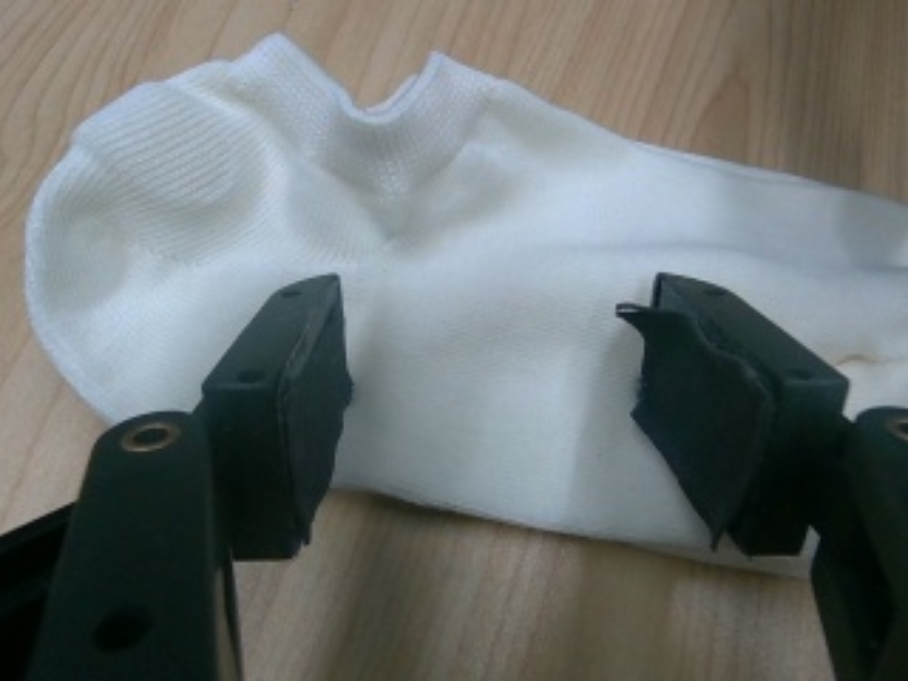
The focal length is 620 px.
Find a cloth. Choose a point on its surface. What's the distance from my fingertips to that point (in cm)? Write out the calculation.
Where the fingertips would meet: at (512, 351), depth ≈ 11.2 cm
Cloth: at (495, 219), depth ≈ 10.8 cm
Forward = object depth - fingertip depth = 10.8 - 11.2 = -0.4 cm
Right of the fingertips ≈ -0.3 cm
Down from the fingertips ≈ -2.3 cm
Distance = √(forward² + right² + down²) = √((-0.4)² + (-0.3)² + (-2.3)²) = 2.4 cm
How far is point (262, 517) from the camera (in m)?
0.073
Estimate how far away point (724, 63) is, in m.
0.151
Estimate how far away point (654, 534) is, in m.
0.095
